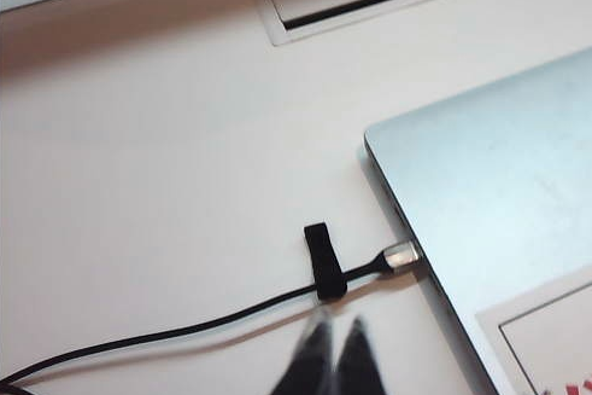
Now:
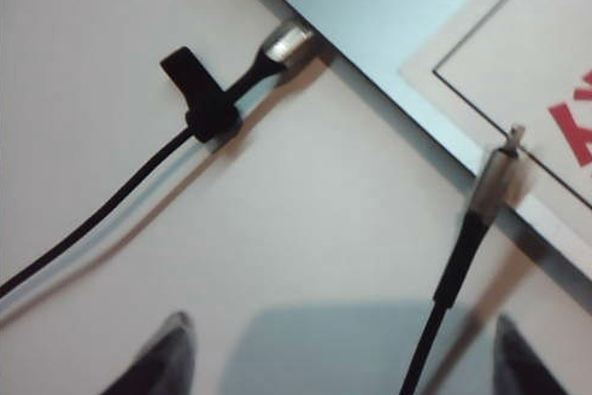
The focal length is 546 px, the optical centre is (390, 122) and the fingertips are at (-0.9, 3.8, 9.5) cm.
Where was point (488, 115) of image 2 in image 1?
[527, 373]
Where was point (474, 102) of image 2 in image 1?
[520, 359]
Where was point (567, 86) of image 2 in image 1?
[581, 376]
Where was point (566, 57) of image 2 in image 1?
[585, 356]
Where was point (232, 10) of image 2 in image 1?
[362, 211]
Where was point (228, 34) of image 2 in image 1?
[354, 227]
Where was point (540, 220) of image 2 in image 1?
out of view
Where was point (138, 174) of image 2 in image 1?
[264, 303]
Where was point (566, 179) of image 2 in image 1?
out of view
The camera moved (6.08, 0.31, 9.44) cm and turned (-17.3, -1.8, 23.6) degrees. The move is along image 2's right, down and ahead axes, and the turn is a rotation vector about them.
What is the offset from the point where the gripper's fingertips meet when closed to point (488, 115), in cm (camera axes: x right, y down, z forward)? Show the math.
Same point in image 1: (527, 373)
Lens distortion: small
Without the rotation = (527, 373) rotated by (17.3, 1.8, -23.6) degrees = (587, 126)
Parallax in x = 587 - 488 = 99 px
Pixels from centre = 587 - 390 = 197 px
Depth = (focal length * move right - pixels from centre * move ahead) / parallax = (546 * 6.08 - 197 * 9.44) / 99 = (3319.68 - 1859.68) / 99 = 1460 / 99 = 14.7 cm
Right of the camera = (x - centre x) * depth / focal length = (488 - 390) * 14.7 / 546 = 2.6 cm
Down from the camera = (y - centre y) * depth / focal length = (115 - 122) * 14.7 / 546 = -0.2 cm
From the fingertips = (right, down, depth) - fingertips = (2.6, -0.2, 14.7) - (-0.9, 3.8, 9.5) = (3.5, -4.0, 5.2) cm
Is that point where the fingertips would close? no
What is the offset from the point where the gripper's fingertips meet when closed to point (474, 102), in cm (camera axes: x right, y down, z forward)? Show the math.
Same point in image 1: (520, 359)
Lens distortion: small
Without the rotation = (520, 359) rotated by (17.3, 1.8, -23.6) degrees = (576, 117)
Parallax in x = 576 - 474 = 102 px
Pixels from centre = 576 - 390 = 186 px
Depth = (focal length * move right - pixels from centre * move ahead) / parallax = (546 * 6.08 - 186 * 9.44) / 102 = (3319.68 - 1755.84) / 102 = 1563.84 / 102 = 15.3 cm
Right of the camera = (x - centre x) * depth / focal length = (474 - 390) * 15.3 / 546 = 2.4 cm
Down from the camera = (y - centre y) * depth / focal length = (102 - 122) * 15.3 / 546 = -0.6 cm
From the fingertips = (right, down, depth) - fingertips = (2.4, -0.6, 15.3) - (-0.9, 3.8, 9.5) = (3.3, -4.4, 5.8) cm
Is that point where the fingertips would close? no
